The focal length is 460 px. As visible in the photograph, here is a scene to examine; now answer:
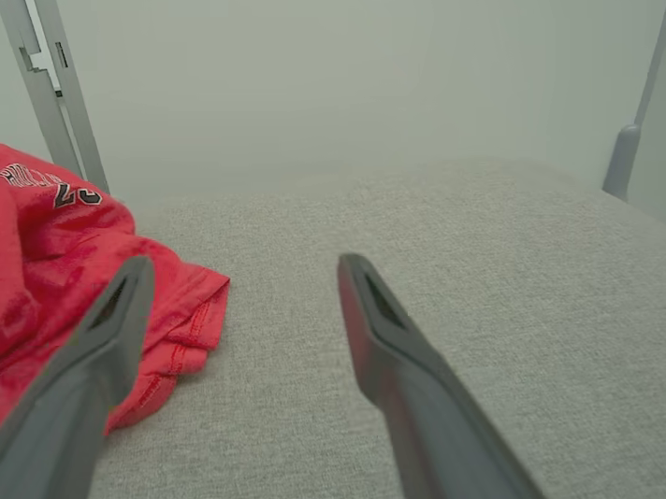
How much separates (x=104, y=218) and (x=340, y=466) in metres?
0.210

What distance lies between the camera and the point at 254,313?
0.291 metres

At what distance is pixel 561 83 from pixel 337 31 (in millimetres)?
396

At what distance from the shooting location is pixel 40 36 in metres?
0.587

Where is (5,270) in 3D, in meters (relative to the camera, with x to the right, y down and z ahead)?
(-0.153, 0.011, 0.192)

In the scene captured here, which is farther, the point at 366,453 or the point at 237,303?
the point at 237,303

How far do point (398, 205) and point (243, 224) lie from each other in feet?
0.441

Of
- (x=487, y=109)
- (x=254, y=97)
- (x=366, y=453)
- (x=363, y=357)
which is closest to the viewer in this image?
(x=363, y=357)

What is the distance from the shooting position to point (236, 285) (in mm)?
313

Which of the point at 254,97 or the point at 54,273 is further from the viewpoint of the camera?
the point at 254,97

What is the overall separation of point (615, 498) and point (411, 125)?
2.220 ft

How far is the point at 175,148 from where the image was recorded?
2.363ft

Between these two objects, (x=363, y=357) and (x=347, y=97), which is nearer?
(x=363, y=357)

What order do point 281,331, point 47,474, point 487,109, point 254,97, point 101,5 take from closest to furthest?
point 47,474 < point 281,331 < point 101,5 < point 254,97 < point 487,109

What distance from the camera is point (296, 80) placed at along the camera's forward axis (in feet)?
2.365

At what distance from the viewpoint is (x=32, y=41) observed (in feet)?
1.918

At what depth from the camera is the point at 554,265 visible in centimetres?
34.6

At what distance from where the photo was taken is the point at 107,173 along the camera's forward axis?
2.328 ft

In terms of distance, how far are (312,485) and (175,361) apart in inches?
3.45

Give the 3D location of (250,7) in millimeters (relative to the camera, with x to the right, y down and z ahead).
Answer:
(-116, -351, 647)

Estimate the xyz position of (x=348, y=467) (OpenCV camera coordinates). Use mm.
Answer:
(6, 96, 214)

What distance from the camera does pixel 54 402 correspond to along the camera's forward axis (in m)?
0.064

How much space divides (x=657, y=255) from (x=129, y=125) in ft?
2.144
